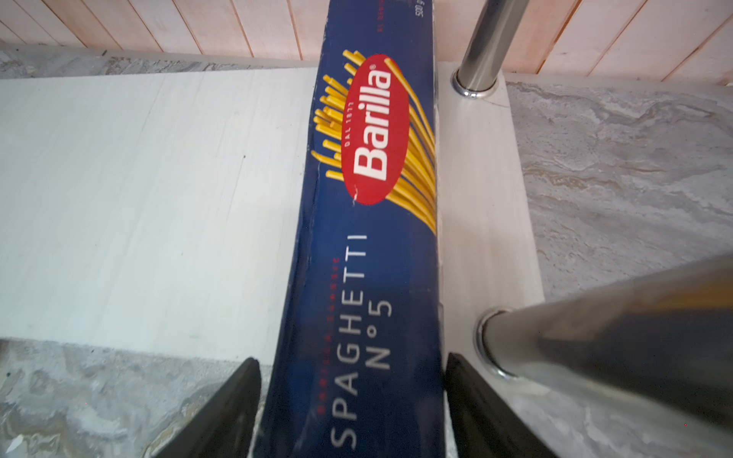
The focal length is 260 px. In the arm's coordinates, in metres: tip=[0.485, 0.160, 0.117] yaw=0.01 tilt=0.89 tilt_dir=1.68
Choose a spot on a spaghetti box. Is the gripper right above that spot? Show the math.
Spaghetti box: pixel (355, 395)
Where the gripper would land: (345, 370)
Error right in the picture: about 0.004 m
Error up in the picture: about -0.006 m
Picture right, in the arm's axes = (cos(yaw), sin(yaw)) = (cos(0.01), sin(0.01)) = (1.000, 0.010)
Picture up, in the arm's axes = (-sin(yaw), cos(yaw)) = (-0.010, 1.000)
Move = error right * picture right + error up * picture up = 0.004 * (1.000, 0.010) + (-0.006) * (-0.010, 1.000) = (0.004, -0.006) m
New position = tip + move = (0.485, 0.160) + (0.004, -0.006) = (0.489, 0.154) m
Length of the move = sqrt(0.004^2 + (-0.006)^2) = 0.007 m
Lined up (within 0.02 m)? 0.007 < 0.02, so yes
